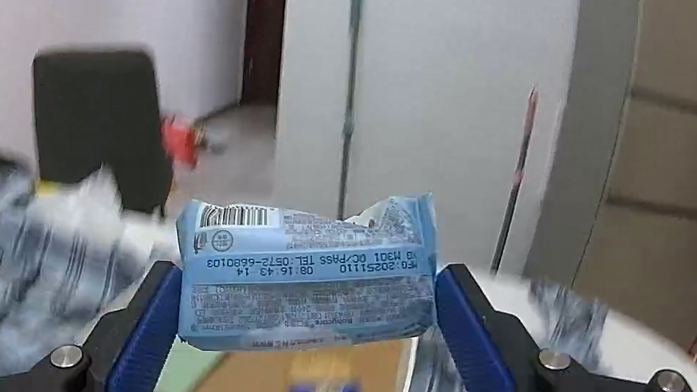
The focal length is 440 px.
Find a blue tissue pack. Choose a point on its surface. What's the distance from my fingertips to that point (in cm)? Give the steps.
Where the fingertips would meet: at (307, 275), depth ≈ 12.9 cm
Blue tissue pack: at (269, 277), depth ≈ 11.0 cm
Forward = object depth − fingertip depth = 11.0 − 12.9 = -1.9 cm
Right of the fingertips ≈ -1.0 cm
Down from the fingertips ≈ -0.5 cm
Straight-line distance = √(forward² + right² + down²) = √((-1.9)² + (-1.0)² + (-0.5)²) = 2.2 cm
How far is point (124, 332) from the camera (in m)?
0.08
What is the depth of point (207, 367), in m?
0.33
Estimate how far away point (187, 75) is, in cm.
330.9
